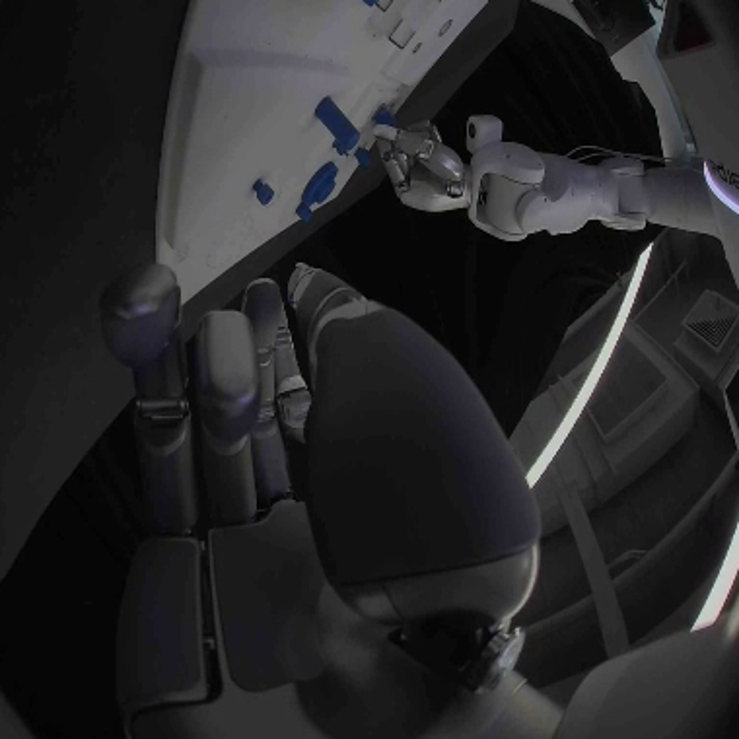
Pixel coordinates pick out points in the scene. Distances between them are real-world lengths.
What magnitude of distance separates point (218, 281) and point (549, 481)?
7.537ft

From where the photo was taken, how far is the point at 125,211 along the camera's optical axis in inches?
3.91

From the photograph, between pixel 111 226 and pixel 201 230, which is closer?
pixel 111 226

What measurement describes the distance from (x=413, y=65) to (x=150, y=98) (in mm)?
281

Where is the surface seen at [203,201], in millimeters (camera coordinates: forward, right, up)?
(133, -106, 86)

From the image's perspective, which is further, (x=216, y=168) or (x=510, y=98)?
(x=510, y=98)

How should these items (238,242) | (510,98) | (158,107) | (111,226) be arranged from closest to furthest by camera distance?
(158,107), (111,226), (238,242), (510,98)

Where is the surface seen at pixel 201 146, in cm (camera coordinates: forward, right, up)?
(9.9, -8.7, 9.3)

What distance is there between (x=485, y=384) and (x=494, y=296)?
303 mm

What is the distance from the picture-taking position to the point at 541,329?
42.88 inches

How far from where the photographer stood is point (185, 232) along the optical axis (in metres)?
0.138

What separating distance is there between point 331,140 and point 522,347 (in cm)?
112.1

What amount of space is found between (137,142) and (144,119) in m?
0.011

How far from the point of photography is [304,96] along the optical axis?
0.439ft

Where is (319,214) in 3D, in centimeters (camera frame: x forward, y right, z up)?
(46.8, -9.4, 24.1)

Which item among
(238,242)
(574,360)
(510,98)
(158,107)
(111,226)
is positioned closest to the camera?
(158,107)

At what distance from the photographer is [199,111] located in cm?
8.2

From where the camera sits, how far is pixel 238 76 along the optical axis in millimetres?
84

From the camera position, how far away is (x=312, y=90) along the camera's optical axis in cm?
13.5

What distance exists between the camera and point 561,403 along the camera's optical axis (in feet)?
6.829

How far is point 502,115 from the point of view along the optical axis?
0.770 m

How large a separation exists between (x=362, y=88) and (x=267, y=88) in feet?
0.490

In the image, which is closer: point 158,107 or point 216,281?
point 158,107
